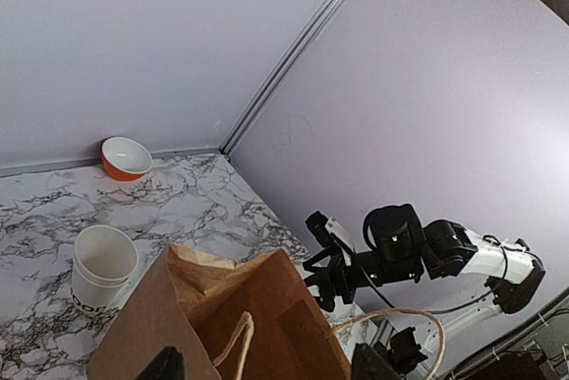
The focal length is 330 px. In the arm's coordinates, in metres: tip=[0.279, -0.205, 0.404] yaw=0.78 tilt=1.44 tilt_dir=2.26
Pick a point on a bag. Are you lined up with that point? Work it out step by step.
Bag: pixel (195, 310)
Spot straight below the gripper: below the picture
Gap right in the picture ≈ 0.033 m
Gap up in the picture ≈ 0.130 m
Picture right, in the arm's axes = (cos(yaw), sin(yaw)) = (cos(0.78), sin(0.78)) = (0.711, 0.703)
Picture up, in the arm's axes = (-sin(yaw), cos(yaw)) = (-0.703, 0.711)
Move = gap right × picture right + gap up × picture up = 0.033 × (0.711, 0.703) + 0.130 × (-0.703, 0.711) = (-0.068, 0.116) m
New position = tip + move = (0.279, -0.205) + (-0.068, 0.116) = (0.211, -0.089) m
Length of the move = √((-0.068)² + 0.116²) = 0.134 m
Lined up (within 0.02 m)? 0.134 ≥ 0.02, so no
